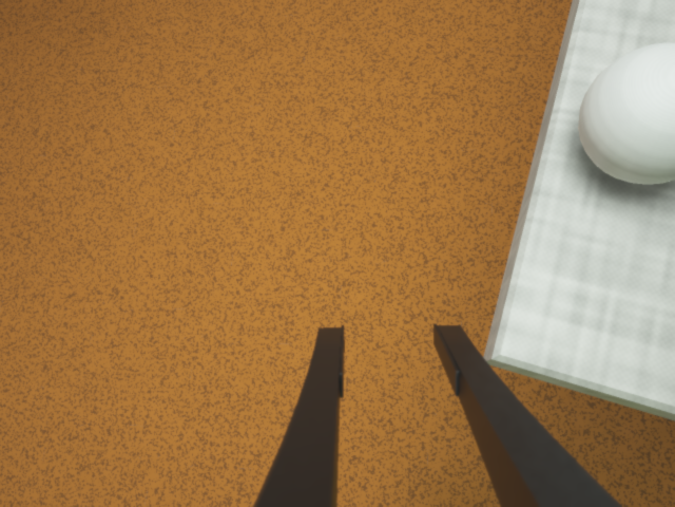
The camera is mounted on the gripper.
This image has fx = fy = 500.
nearer the camera, the spot at (577,284) or the ball at (633,116) ... ball at (633,116)
the spot at (89,464) z distance from camera (inches) ... 41.3
the spot at (0,402) depth value (inches) ... 44.0
the spot at (619,149) distance to camera (inches) ... 5.5
the spot at (351,139) camera distance (inches) ... 44.8
